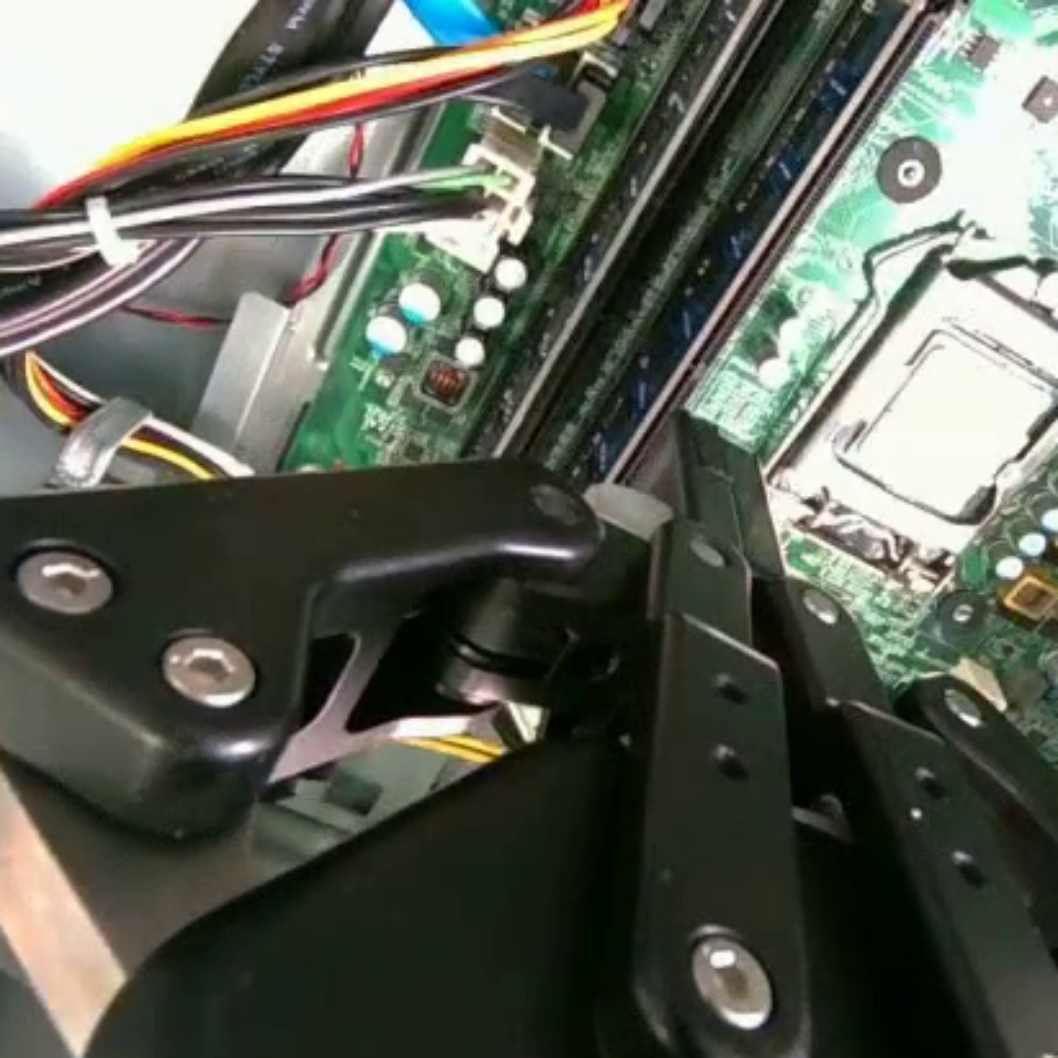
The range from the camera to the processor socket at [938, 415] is 210 millimetres.
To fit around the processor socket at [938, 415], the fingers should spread 55 millimetres.
